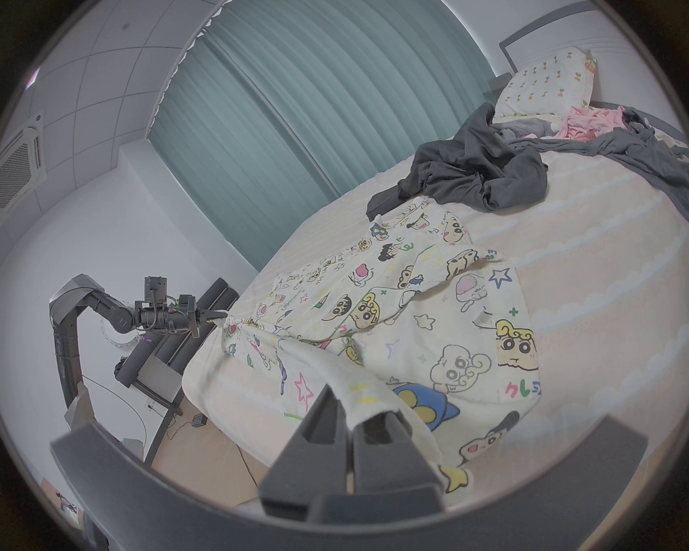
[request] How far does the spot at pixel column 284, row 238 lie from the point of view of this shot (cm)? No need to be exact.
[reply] 211
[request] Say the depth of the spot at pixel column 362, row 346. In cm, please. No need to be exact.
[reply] 20
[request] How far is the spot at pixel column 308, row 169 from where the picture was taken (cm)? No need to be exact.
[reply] 153
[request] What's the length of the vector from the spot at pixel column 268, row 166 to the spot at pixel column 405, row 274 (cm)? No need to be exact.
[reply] 188
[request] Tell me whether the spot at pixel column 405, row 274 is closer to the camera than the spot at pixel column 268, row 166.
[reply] Yes.
